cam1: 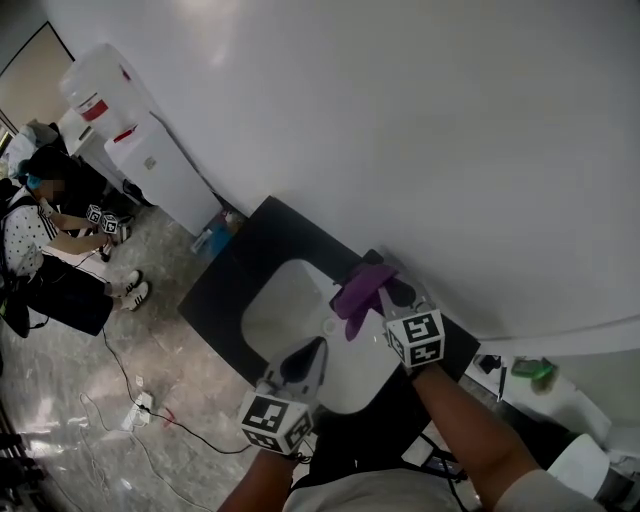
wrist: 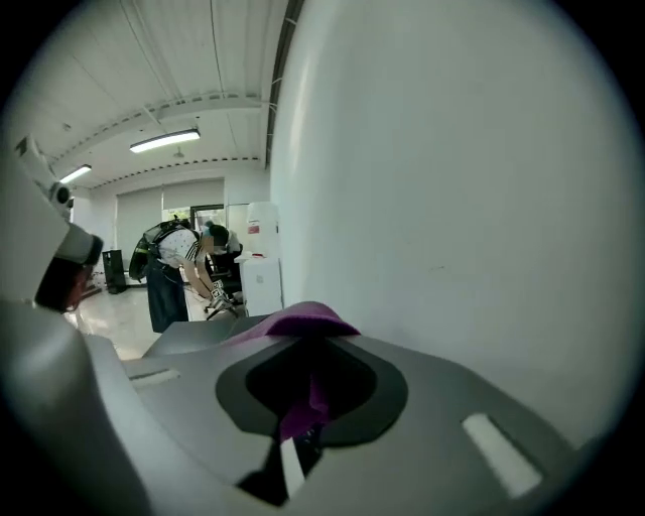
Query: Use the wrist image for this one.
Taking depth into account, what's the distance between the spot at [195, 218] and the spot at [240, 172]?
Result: about 170.5cm
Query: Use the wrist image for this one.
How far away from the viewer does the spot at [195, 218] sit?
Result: about 326.6cm
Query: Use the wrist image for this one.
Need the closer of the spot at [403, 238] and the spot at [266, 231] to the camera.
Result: the spot at [403, 238]
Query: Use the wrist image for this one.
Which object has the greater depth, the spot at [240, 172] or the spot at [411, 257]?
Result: the spot at [240, 172]
